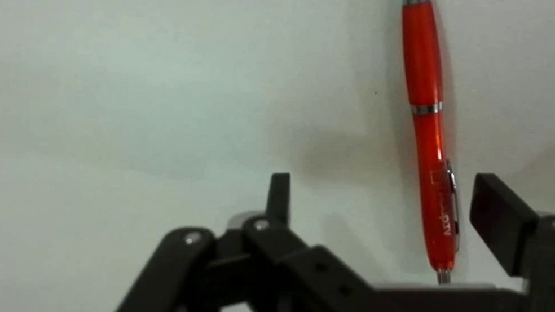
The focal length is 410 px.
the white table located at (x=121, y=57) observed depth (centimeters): 18.2
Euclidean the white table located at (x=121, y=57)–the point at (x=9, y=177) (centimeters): 8.9
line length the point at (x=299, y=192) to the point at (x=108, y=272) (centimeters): 11.3
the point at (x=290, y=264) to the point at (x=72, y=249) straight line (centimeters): 17.0
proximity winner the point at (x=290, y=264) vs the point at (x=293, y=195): point at (x=290, y=264)
